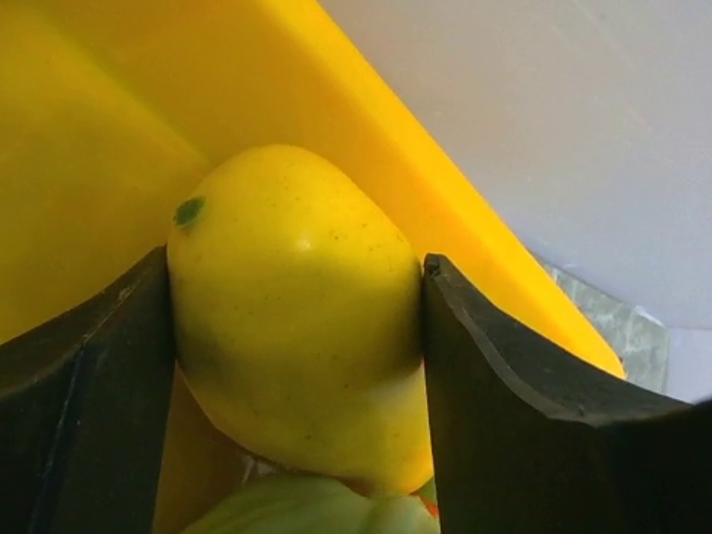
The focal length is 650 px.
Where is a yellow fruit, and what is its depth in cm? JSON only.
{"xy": [291, 258], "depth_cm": 12.0}
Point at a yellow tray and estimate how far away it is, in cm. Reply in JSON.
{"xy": [17, 31], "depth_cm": 14.0}
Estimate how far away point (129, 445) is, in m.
0.101
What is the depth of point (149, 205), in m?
0.164
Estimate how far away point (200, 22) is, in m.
0.129
